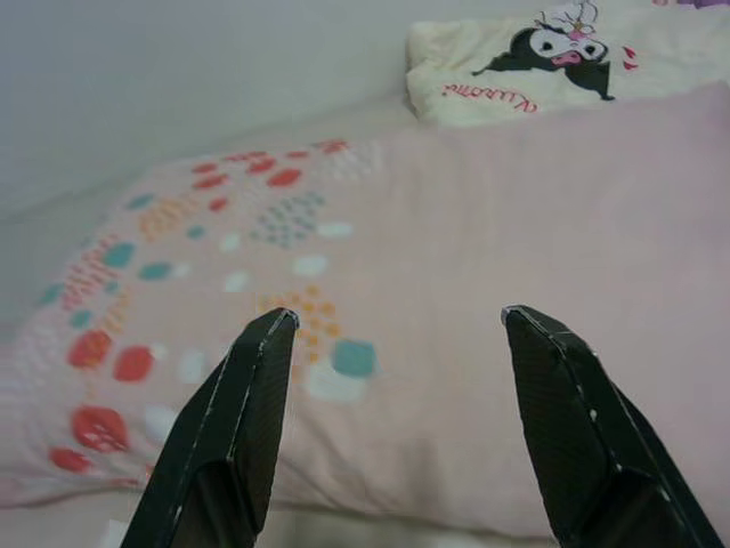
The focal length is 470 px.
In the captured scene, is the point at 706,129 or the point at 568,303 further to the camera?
the point at 706,129

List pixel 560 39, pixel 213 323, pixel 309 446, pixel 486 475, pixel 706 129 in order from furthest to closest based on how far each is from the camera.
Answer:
pixel 560 39
pixel 706 129
pixel 213 323
pixel 309 446
pixel 486 475

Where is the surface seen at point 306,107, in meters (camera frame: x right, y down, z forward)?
(-0.109, -0.291, 0.800)

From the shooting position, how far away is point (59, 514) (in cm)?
37.8

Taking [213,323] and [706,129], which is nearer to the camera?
[213,323]

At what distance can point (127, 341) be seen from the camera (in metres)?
0.315

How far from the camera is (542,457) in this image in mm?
90

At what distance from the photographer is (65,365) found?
32.2 cm

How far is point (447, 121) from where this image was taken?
0.645 metres

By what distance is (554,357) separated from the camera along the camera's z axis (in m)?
0.087

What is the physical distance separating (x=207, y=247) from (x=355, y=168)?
13.3 centimetres

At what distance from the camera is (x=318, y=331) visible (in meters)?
0.279

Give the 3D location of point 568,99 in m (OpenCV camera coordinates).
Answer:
(0.281, -0.250, 0.654)

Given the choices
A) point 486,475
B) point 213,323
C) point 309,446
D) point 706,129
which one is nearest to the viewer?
point 486,475

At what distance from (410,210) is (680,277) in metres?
0.168

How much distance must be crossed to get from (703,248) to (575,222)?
0.070 m

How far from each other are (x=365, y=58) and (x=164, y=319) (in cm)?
62.2

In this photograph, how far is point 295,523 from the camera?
0.333 meters

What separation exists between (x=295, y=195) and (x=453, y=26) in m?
0.562

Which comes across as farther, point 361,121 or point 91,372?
point 361,121

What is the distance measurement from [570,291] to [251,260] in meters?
0.209

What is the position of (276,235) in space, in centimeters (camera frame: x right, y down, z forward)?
(-6.8, -3.0, 34.0)

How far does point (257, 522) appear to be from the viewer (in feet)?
0.258
